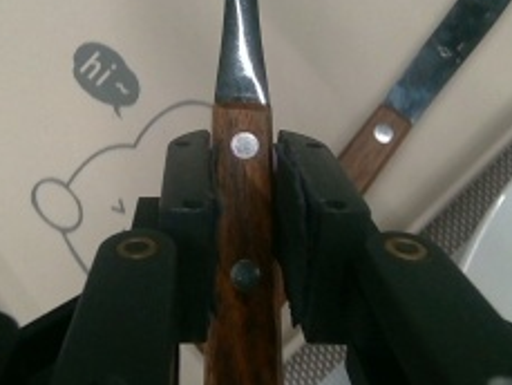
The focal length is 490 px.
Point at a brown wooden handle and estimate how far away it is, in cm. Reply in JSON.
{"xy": [365, 155], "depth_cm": 15.6}
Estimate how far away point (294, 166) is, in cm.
8.9
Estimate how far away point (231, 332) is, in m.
0.088
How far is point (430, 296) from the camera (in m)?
0.061
